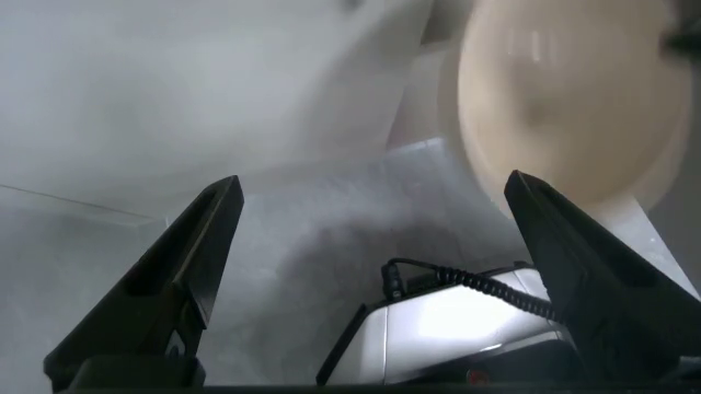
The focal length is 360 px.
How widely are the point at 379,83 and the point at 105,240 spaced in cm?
44.9

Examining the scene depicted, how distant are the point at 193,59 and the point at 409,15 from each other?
15.3 cm

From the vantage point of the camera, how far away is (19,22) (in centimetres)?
17.2

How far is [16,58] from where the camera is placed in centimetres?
19.2

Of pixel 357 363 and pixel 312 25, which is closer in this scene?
pixel 312 25

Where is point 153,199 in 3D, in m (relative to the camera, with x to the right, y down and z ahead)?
(-0.276, -0.004, 0.498)

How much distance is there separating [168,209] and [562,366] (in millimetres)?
612

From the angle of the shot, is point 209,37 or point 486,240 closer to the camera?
point 209,37

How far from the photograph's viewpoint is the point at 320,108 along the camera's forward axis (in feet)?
1.193

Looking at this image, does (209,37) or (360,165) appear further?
(360,165)

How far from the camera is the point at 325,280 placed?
0.696 m

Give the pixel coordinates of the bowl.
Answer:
(564,104)

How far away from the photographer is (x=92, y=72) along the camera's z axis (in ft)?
0.718

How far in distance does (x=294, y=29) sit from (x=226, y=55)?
0.050m

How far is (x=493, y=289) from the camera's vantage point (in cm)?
45.1

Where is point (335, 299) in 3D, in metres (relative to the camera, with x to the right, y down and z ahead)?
(-0.029, 0.187, 0.691)

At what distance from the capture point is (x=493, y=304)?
457mm

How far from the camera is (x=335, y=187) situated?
723 millimetres
